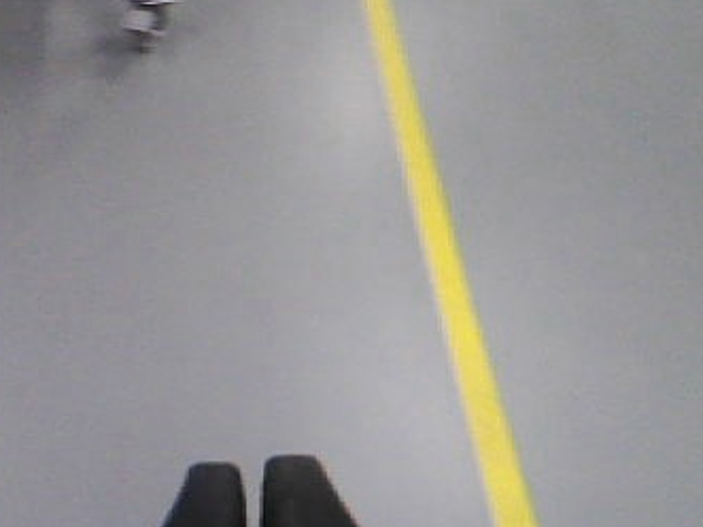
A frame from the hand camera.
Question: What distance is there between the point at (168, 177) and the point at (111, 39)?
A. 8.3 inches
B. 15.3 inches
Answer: B

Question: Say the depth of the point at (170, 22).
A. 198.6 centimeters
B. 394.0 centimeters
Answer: A

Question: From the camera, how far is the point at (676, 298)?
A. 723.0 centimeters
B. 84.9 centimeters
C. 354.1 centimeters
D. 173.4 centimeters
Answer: D

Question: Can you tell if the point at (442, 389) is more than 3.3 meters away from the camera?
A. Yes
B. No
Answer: B

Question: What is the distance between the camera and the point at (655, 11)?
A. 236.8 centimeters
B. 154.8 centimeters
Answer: A

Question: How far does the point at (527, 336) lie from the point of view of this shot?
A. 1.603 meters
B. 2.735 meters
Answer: A

